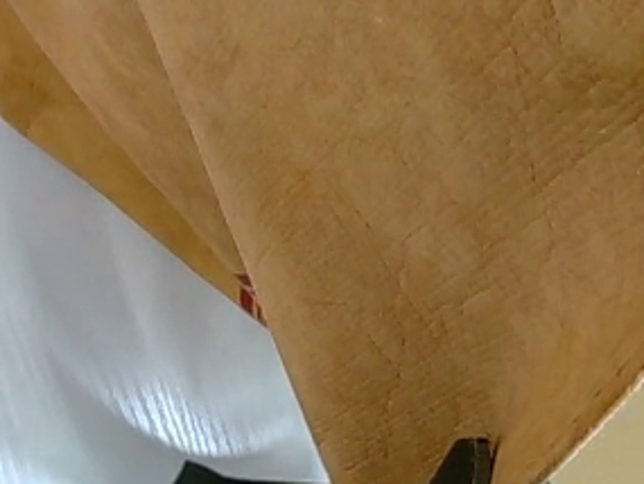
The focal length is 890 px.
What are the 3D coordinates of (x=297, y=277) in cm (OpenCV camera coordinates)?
(-0.4, 0.6, 16.1)

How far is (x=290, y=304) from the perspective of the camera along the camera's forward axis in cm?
16.2

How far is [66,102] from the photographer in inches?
11.65

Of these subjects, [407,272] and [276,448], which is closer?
[407,272]

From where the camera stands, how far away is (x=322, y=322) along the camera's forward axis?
0.157m

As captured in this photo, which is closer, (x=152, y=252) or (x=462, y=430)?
(x=462, y=430)

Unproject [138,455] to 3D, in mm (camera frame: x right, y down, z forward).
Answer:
(-66, 78, 331)

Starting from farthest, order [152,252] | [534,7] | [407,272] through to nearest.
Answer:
[152,252], [407,272], [534,7]

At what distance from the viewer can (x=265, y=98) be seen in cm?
16.2

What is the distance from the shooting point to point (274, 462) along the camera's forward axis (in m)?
0.358

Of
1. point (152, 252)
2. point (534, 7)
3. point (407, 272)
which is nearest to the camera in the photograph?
point (534, 7)

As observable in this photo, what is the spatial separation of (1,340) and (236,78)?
17.6 centimetres

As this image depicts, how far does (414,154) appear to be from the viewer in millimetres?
139

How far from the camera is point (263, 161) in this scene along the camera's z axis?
164 millimetres

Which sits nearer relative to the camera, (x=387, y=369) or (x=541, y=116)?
(x=541, y=116)

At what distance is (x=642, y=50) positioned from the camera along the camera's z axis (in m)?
0.111

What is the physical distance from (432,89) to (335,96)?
0.067 ft

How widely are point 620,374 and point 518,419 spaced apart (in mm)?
24

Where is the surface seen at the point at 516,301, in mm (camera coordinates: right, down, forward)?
(29, 9, 128)

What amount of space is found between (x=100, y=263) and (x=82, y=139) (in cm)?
4.3

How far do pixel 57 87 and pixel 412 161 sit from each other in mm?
182

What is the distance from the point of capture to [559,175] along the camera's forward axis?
0.404ft
